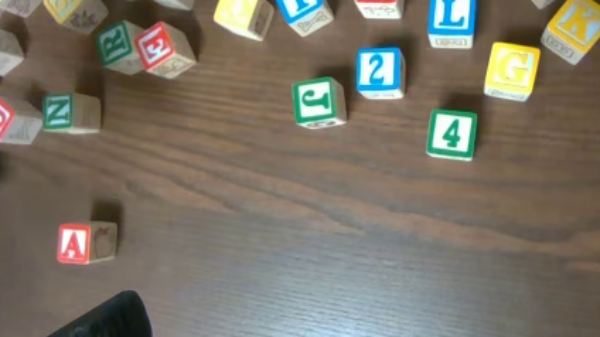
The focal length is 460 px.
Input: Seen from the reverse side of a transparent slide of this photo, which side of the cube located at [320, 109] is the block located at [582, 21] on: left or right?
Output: left
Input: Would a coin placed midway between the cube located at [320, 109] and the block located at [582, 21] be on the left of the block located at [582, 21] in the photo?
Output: yes
